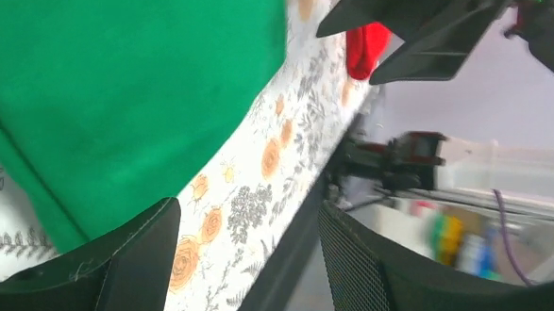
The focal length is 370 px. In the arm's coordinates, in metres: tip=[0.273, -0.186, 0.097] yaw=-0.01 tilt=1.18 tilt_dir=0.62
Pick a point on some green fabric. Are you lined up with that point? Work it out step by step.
Green fabric: at (117, 53)
Spot straight below the gripper: (122, 180)
Error right in the image ~ 0.003 m
Error up in the image ~ 0.060 m
Image right, in the arm's axes = (cos(yaw), sin(yaw)) = (cos(-0.01), sin(-0.01)) = (1.000, -0.010)
Image up, in the arm's axes = (-sin(yaw), cos(yaw)) = (0.010, 1.000)
Move = error right * image right + error up * image up = 0.003 * (1.000, -0.010) + 0.060 * (0.010, 1.000) = (0.004, 0.060) m
New position = tip + move = (0.273, -0.186) + (0.004, 0.060) = (0.277, -0.126) m
Length of the move = sqrt(0.004**2 + 0.060**2) = 0.060 m
Lined up (within 0.02 m)? 0.060 >= 0.02, so no
